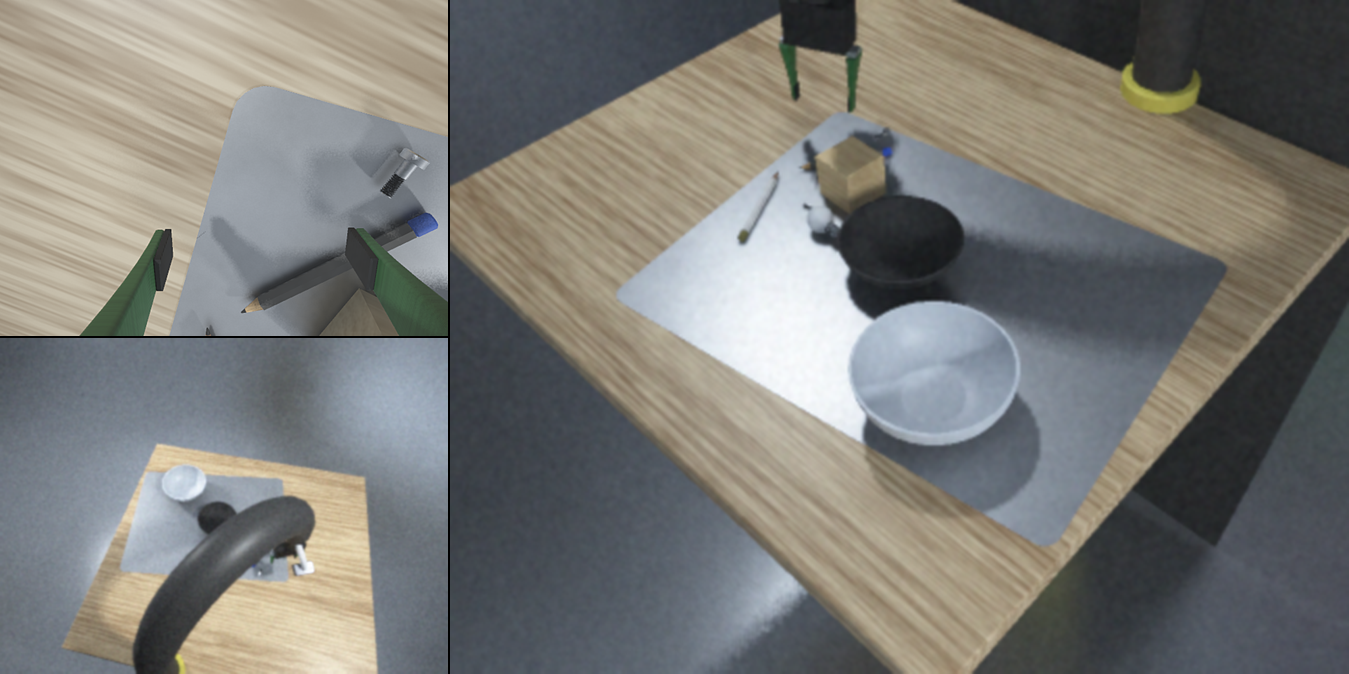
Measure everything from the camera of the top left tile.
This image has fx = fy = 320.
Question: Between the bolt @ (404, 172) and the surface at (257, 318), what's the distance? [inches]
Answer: 4.3

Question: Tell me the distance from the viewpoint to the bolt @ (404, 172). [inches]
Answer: 5.3

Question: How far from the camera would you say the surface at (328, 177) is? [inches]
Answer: 5.8

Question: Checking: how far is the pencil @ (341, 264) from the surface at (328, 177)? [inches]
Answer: 1.7

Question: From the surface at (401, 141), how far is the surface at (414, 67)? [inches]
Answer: 1.2

